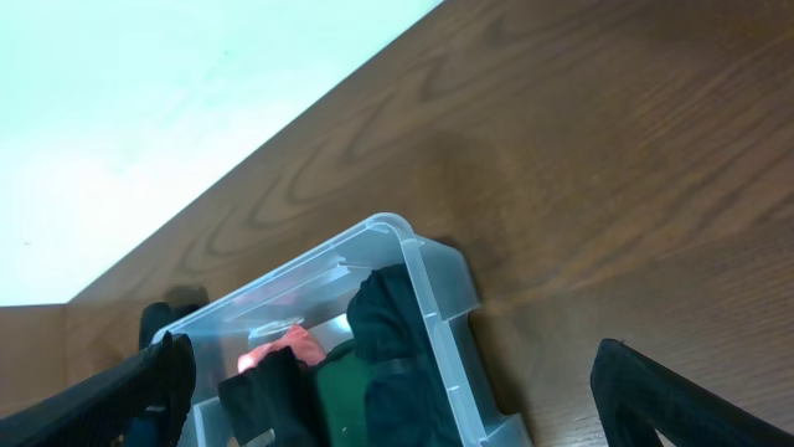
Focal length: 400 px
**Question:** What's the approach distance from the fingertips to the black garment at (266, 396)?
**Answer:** About 23.8 centimetres, forward only.

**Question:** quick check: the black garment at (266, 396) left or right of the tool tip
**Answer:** I'd say left.

